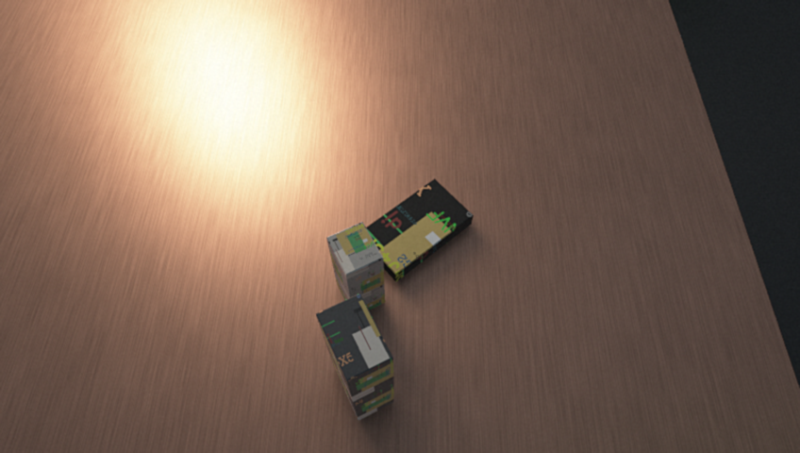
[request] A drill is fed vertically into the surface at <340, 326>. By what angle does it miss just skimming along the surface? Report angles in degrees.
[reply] 90
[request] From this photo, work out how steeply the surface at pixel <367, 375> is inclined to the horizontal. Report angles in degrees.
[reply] 89
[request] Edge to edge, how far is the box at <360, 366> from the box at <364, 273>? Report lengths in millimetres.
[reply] 34
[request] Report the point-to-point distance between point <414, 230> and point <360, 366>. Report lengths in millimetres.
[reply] 207
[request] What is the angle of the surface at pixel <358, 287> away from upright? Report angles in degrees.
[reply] 0
